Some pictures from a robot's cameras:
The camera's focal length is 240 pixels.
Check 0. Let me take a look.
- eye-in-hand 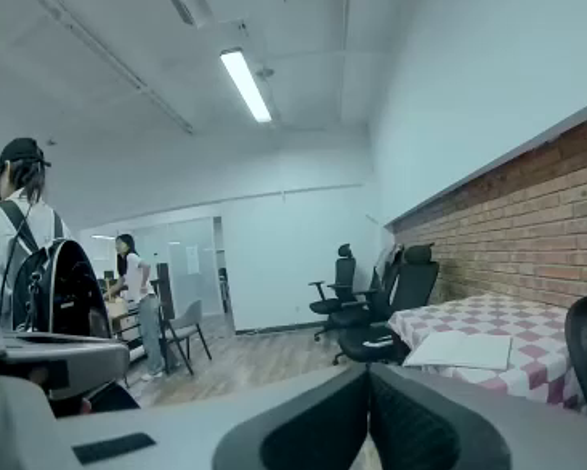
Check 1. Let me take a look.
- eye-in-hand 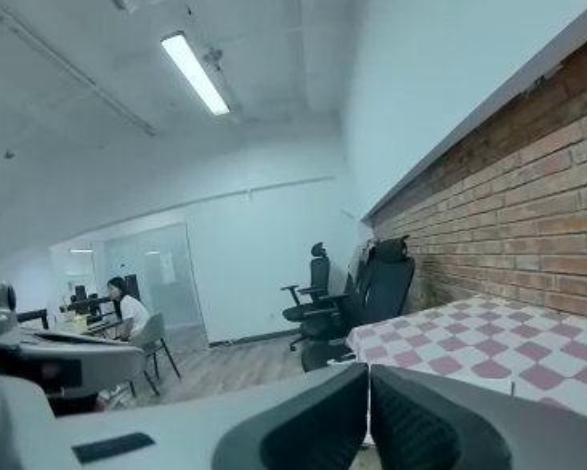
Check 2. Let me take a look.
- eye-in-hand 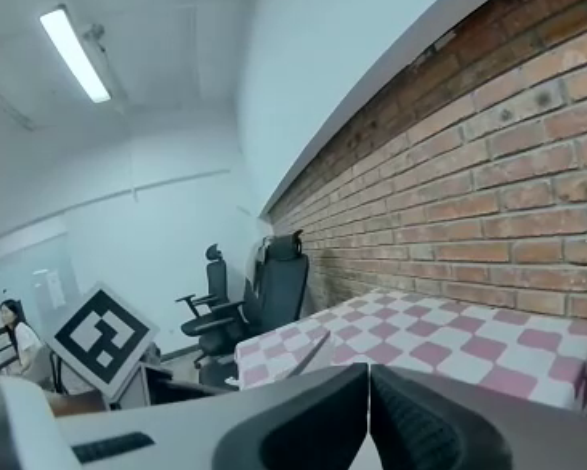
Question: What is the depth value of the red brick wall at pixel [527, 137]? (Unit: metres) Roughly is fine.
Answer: 0.3

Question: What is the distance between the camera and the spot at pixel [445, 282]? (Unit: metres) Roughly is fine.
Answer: 0.6

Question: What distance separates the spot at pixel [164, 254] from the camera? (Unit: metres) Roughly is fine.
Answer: 3.0

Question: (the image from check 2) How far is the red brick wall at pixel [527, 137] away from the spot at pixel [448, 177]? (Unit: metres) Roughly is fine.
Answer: 0.2

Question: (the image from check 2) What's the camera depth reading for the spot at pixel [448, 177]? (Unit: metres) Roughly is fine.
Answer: 0.5

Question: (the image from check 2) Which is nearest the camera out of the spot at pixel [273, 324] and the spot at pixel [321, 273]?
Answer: spot at pixel [273, 324]

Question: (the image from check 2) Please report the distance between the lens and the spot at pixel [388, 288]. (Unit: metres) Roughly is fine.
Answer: 0.9

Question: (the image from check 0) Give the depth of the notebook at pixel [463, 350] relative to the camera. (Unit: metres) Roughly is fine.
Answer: 0.6

